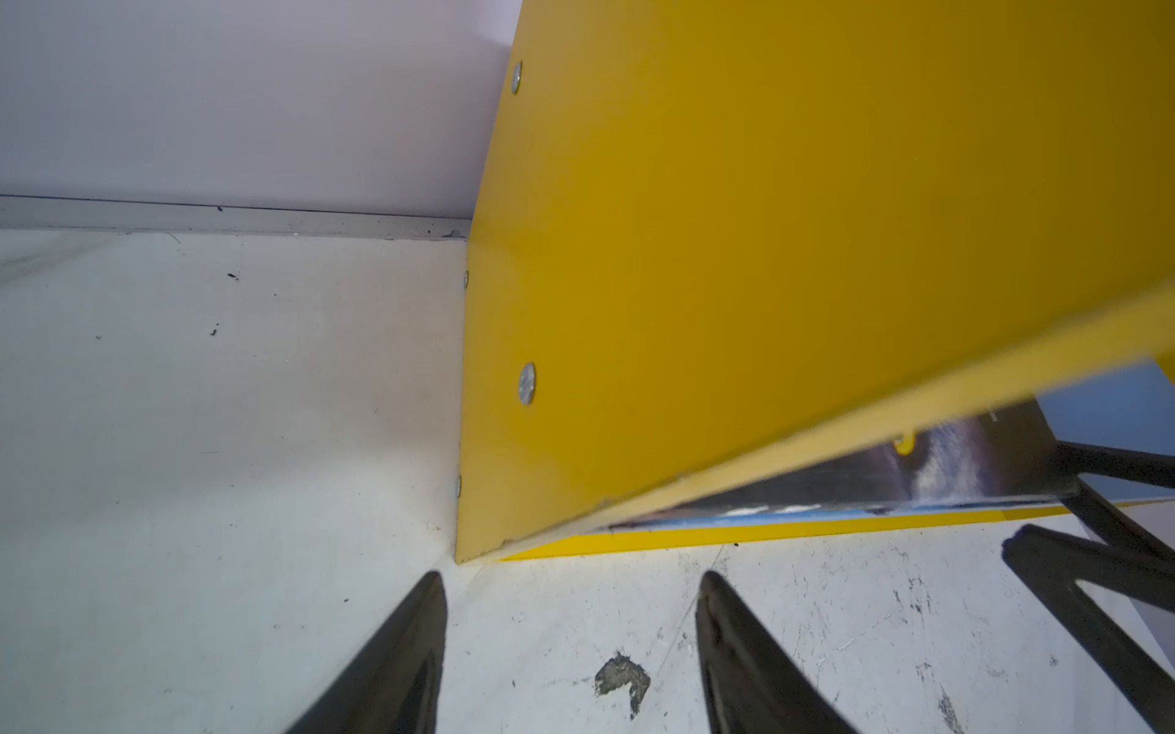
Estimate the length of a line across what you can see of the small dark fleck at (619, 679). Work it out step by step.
Actual size: about 2.8 cm
Edge pixels: (602, 667), (644, 698)
Apparent size = sqrt((644 - 602)^2 + (698 - 667)^2) = 52 px
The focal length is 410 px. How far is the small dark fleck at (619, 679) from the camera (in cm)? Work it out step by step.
Depth = focal length * actual size / apparent size = 410 * 2.8 / 52 = 22.1 cm
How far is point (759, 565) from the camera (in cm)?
28.1
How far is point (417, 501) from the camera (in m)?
0.219
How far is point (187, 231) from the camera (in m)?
0.235
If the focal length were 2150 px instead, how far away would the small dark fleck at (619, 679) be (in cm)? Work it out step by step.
Depth = focal length * actual size / apparent size = 2150 * 2.8 / 52 = 115.8 cm
